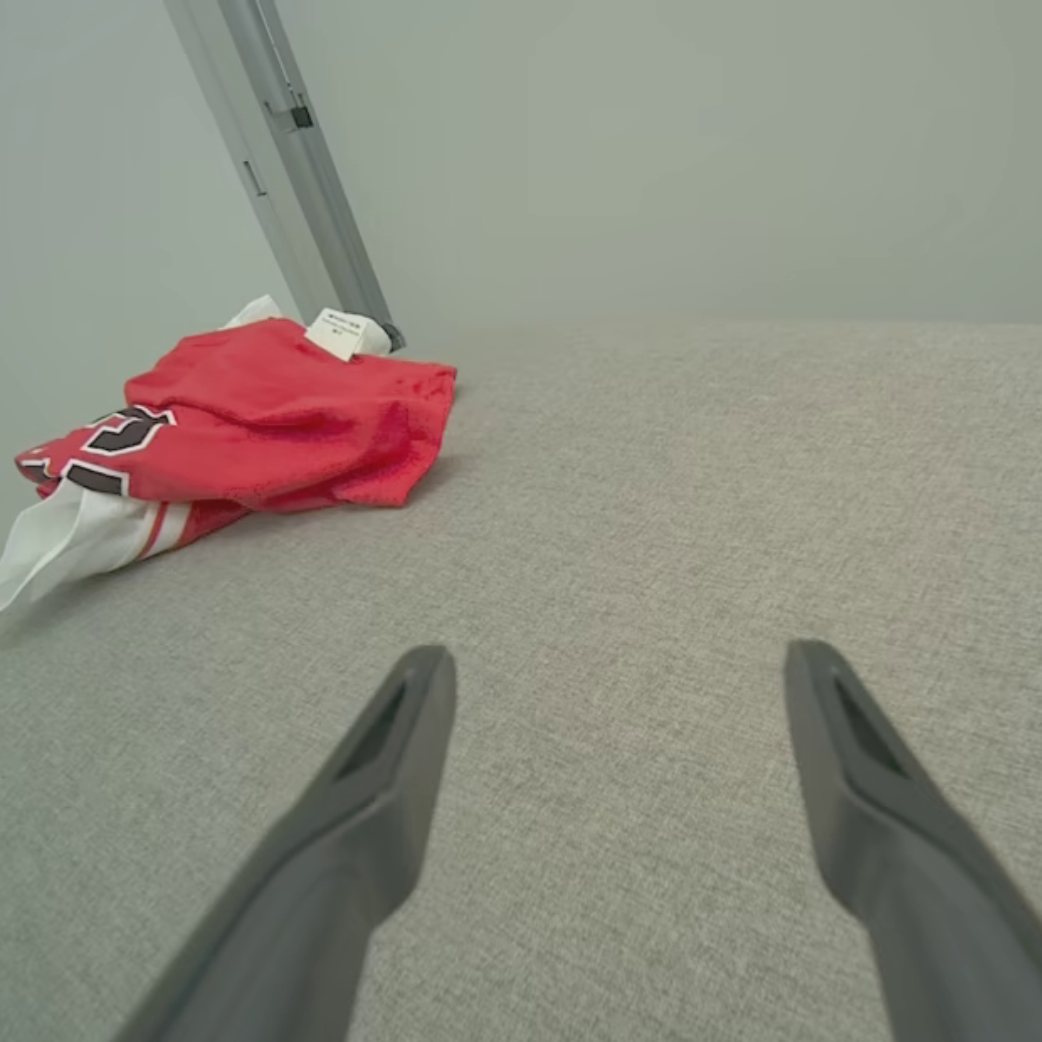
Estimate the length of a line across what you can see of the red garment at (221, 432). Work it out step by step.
Physical size ≈ 21.2 cm
Endpoints: (22, 470), (452, 390)
Apparent size = √((452 - 22)² + (470 - 390)²) = 437 px
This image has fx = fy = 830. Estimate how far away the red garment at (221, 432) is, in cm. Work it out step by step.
Depth = focal length × physical size / apparent size = 830 × 21.2 / 437 = 40.3 cm
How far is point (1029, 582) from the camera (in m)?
0.238
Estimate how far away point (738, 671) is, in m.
0.241
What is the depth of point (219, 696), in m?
0.303
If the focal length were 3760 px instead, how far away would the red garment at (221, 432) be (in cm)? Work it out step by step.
Depth = focal length × physical size / apparent size = 3760 × 21.2 / 437 = 182.4 cm
